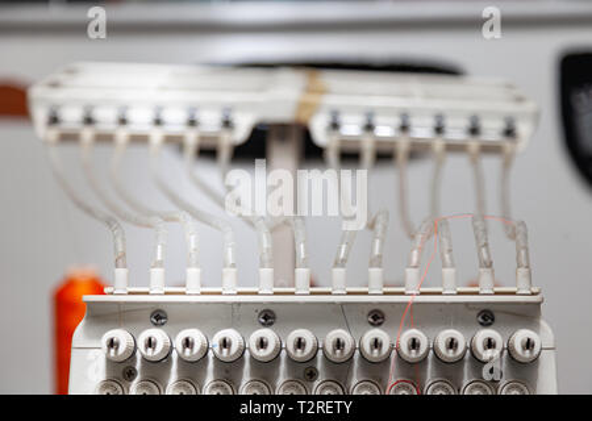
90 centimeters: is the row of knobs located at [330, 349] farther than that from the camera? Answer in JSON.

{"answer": false}

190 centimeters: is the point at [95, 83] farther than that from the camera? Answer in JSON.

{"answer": false}

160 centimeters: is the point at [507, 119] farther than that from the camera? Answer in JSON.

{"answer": false}

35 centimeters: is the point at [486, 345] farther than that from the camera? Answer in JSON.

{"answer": true}

